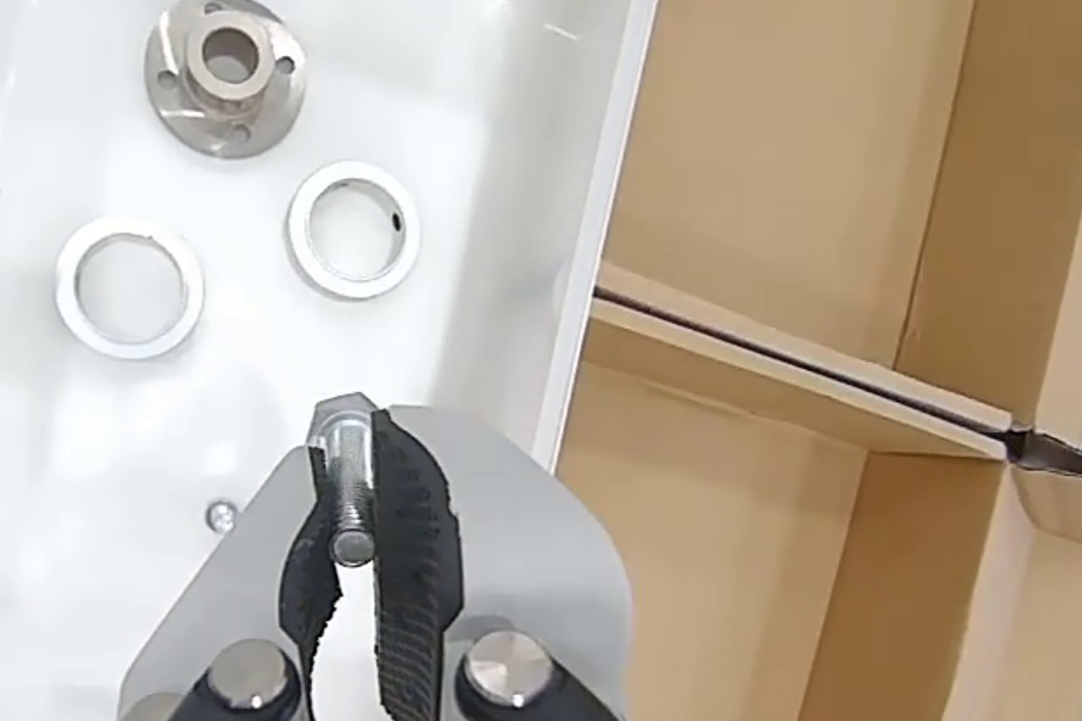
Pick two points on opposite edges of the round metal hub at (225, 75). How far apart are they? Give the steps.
Actual span ≈ 5.4 cm
Endpoints: (146, 49), (300, 101)
Span in pixels = √((300 - 146)² + (101 - 49)²) = 163 px
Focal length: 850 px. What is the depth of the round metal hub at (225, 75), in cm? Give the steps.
Distance from the camera = focal length × actual span / span in pixels = 850 × 5.4 / 163 = 28.2 cm
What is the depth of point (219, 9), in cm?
29.1
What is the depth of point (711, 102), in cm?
35.6
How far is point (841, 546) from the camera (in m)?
0.40
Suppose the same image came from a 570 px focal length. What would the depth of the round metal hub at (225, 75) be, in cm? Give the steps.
Distance from the camera = focal length × actual span / span in pixels = 570 × 5.4 / 163 = 18.9 cm
